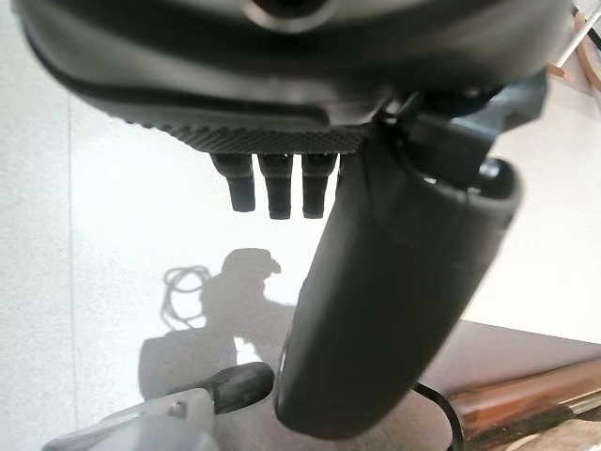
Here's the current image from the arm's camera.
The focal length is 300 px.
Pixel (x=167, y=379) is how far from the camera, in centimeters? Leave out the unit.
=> 50.4
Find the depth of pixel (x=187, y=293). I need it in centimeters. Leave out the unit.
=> 54.6
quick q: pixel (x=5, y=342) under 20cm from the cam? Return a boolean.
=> false
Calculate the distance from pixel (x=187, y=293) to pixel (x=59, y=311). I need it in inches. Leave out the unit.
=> 7.5
